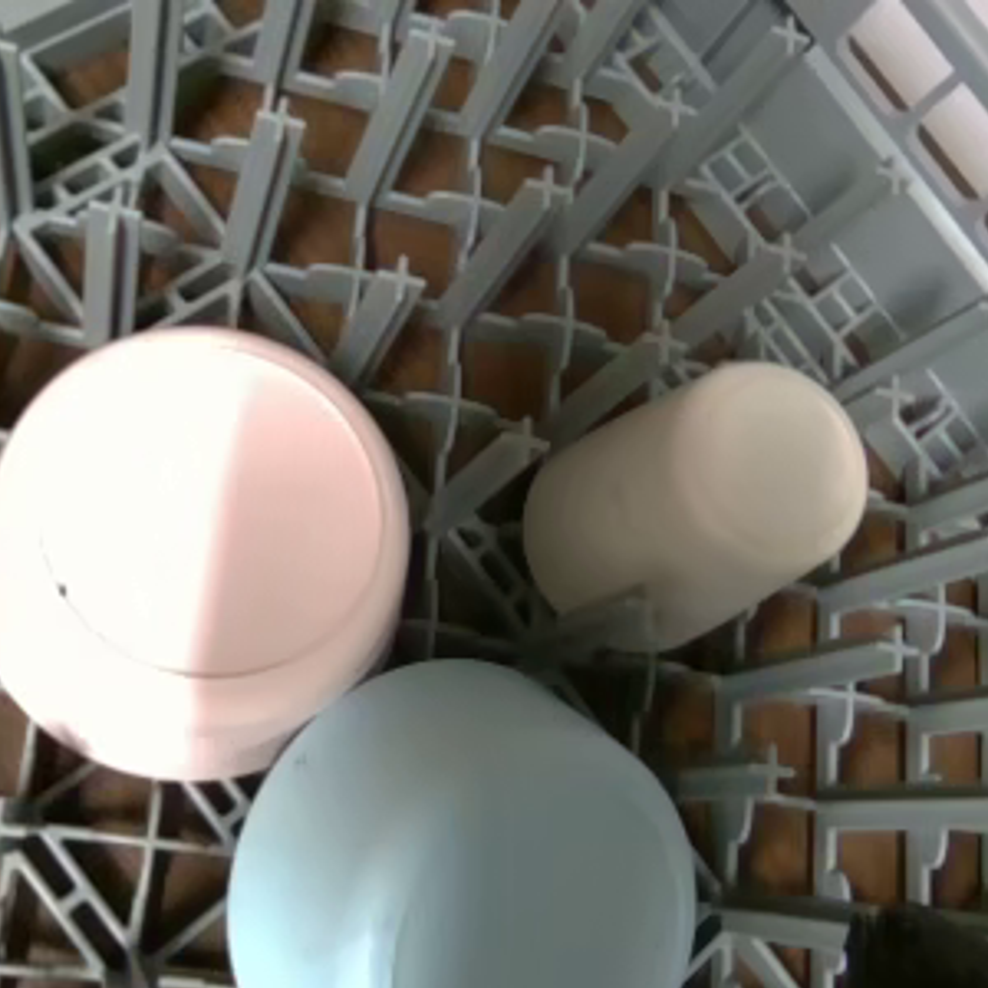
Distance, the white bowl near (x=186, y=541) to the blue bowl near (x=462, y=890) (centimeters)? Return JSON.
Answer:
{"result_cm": 10.0}
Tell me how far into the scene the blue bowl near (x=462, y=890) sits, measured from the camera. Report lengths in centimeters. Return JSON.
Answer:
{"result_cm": 23.4}
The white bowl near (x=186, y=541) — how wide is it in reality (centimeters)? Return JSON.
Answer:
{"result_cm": 11.2}
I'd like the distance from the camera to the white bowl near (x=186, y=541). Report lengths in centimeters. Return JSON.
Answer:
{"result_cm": 24.8}
